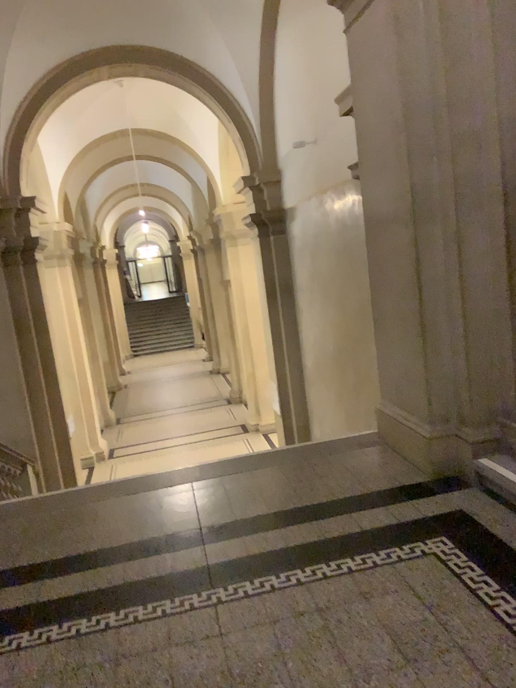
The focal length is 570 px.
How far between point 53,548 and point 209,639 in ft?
4.24

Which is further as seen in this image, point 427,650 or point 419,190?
point 419,190

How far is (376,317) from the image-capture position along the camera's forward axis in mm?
3885

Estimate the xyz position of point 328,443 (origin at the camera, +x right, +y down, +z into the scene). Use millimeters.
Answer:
(516, 761, 4293)

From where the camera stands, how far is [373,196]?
3.57 m

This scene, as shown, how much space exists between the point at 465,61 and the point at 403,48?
36 centimetres

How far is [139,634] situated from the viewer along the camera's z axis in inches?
91.5

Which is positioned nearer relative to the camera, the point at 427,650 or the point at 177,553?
the point at 427,650

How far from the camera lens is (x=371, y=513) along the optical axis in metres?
3.09

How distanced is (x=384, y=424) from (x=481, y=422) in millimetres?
902

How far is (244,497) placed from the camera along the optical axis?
348cm

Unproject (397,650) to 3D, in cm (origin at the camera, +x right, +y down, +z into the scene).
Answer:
(49, 109, 203)

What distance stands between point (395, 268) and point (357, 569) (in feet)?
6.00

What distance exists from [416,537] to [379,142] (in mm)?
2236

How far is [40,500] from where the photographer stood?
3830 millimetres

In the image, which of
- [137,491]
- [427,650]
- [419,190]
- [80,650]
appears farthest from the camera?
[137,491]

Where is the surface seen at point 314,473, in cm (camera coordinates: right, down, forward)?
(36, 85, 373)

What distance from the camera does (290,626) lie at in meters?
2.24

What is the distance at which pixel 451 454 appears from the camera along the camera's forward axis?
329cm

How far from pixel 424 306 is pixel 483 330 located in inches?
14.3

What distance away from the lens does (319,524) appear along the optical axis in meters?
3.04

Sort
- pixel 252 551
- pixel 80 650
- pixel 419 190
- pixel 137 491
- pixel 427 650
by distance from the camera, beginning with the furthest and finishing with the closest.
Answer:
pixel 137 491, pixel 419 190, pixel 252 551, pixel 80 650, pixel 427 650
